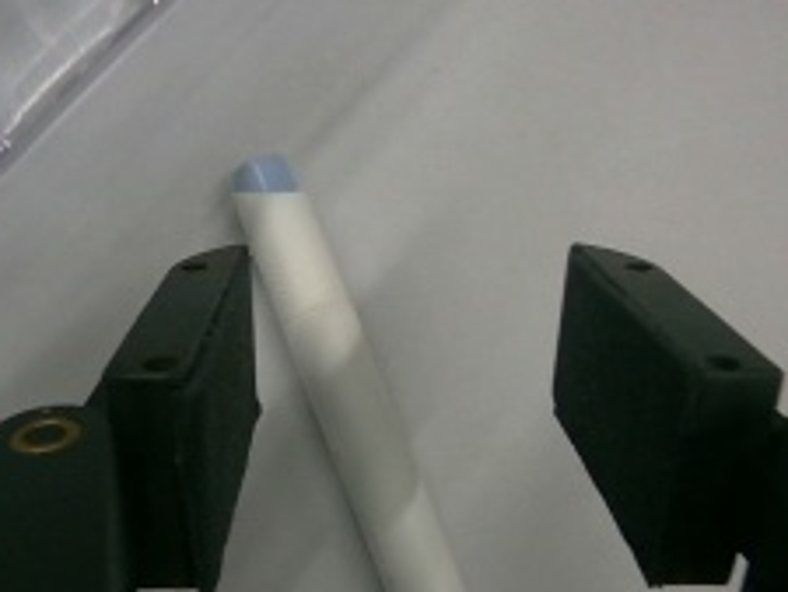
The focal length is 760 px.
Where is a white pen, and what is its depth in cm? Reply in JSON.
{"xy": [369, 446], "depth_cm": 12.6}
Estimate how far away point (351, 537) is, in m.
0.135
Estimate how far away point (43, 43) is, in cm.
13.9
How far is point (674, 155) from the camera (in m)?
0.156
